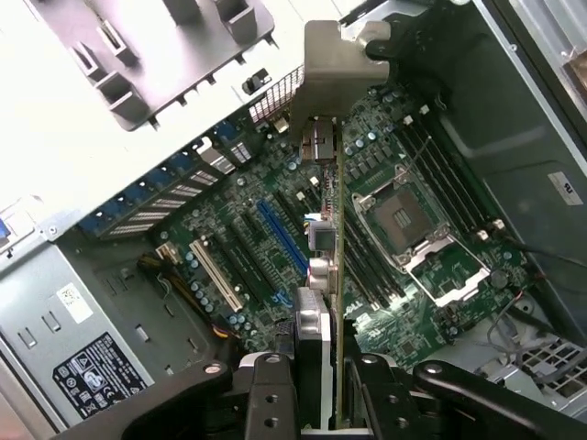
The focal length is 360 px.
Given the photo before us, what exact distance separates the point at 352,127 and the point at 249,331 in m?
0.245

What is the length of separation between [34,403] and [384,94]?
1.324 ft

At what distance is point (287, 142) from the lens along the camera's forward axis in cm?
38.4

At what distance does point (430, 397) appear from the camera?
0.095 m

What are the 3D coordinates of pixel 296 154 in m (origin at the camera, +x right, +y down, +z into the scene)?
(0.004, -0.075, 0.385)

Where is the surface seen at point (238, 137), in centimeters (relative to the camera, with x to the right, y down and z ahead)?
(-4.2, -6.7, 27.8)

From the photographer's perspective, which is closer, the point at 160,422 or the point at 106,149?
the point at 160,422

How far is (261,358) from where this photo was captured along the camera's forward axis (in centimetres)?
10.9

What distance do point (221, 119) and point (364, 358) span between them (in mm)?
182

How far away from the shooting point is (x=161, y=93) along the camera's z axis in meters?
0.397

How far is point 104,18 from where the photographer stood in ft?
1.292

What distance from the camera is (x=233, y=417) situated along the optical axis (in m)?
0.096

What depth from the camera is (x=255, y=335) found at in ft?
1.277

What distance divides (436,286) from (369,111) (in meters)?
0.202

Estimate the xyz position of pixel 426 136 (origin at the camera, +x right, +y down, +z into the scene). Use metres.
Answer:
(0.143, -0.094, 0.383)

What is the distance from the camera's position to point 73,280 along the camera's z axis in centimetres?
24.3

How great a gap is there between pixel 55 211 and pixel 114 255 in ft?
0.247

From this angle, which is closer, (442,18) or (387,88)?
(442,18)

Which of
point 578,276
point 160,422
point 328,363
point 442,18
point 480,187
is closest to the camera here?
point 160,422

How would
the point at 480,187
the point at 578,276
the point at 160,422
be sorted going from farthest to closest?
1. the point at 480,187
2. the point at 578,276
3. the point at 160,422

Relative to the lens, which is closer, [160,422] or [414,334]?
[160,422]

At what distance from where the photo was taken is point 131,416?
0.078m

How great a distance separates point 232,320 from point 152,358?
12.8cm
